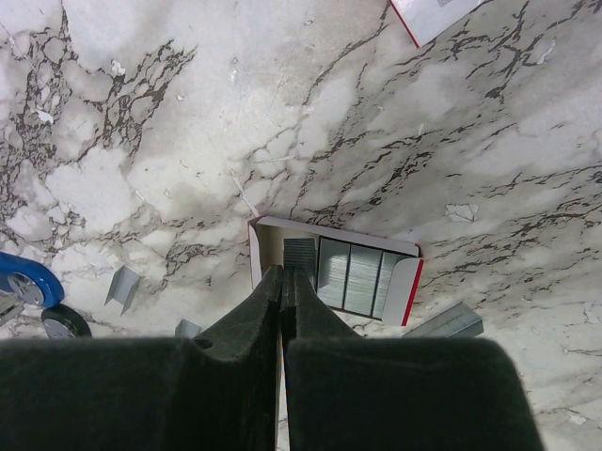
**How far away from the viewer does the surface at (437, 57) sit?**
Approximately 0.113 meters.

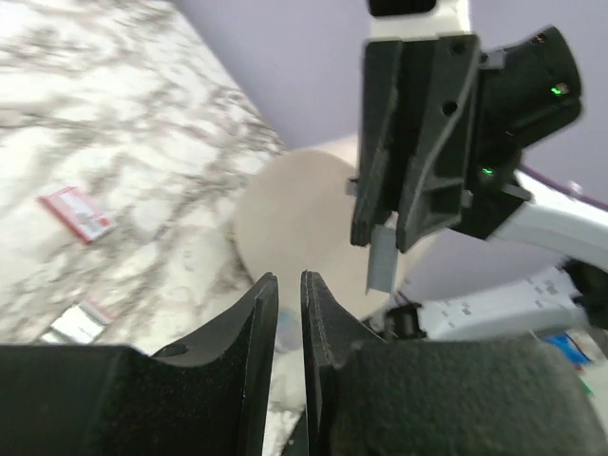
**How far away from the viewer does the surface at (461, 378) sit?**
Approximately 0.032 meters.

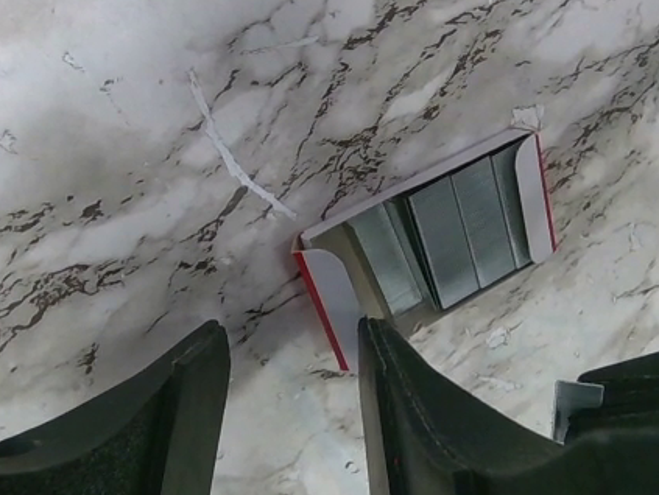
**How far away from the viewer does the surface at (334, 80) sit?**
Approximately 0.144 meters.

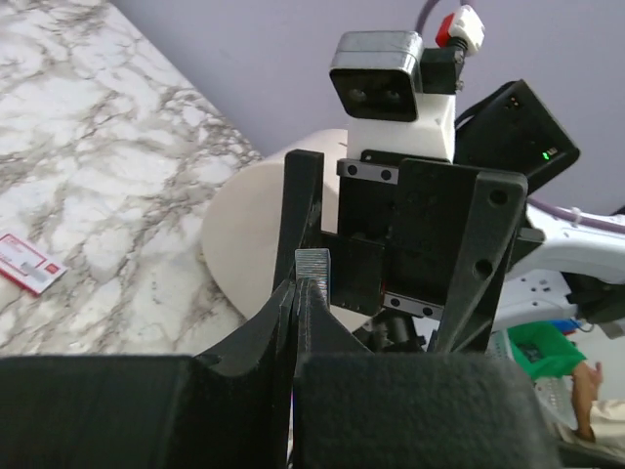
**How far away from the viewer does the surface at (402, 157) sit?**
Approximately 0.210 meters.

